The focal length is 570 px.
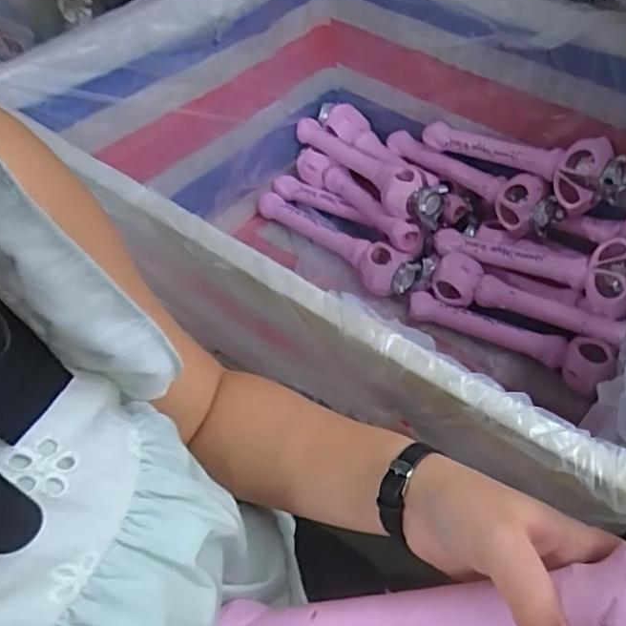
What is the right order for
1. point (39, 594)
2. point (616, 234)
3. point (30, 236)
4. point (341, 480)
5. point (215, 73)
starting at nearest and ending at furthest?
1. point (30, 236)
2. point (39, 594)
3. point (341, 480)
4. point (616, 234)
5. point (215, 73)

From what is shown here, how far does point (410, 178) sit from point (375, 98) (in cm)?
23.2

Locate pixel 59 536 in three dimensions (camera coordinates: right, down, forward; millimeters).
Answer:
(-91, 84, 234)

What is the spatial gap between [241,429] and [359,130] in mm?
819

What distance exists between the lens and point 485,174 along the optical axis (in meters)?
0.92

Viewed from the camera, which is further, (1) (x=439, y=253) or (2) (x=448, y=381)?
(1) (x=439, y=253)

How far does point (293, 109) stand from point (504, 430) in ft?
2.73

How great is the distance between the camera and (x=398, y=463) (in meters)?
0.30

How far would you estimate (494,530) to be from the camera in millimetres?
243

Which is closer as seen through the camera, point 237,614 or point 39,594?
point 39,594

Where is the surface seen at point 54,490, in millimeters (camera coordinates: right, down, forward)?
(-92, 66, 233)

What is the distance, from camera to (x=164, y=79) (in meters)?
0.83

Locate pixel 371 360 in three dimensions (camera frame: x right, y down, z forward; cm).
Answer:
(5.0, 3.8, 45.0)

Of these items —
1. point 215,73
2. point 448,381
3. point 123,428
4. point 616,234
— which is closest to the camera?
point 123,428

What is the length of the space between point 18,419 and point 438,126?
2.896 feet

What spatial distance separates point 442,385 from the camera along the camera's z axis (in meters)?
0.40

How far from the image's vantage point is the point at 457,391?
399mm

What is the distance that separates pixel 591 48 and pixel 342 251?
1.652 feet

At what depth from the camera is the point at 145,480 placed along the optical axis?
0.27m

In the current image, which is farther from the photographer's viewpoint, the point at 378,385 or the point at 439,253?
the point at 439,253

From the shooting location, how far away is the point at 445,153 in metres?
0.96

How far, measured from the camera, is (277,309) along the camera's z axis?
0.50 m

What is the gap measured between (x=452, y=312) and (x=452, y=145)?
0.949 feet
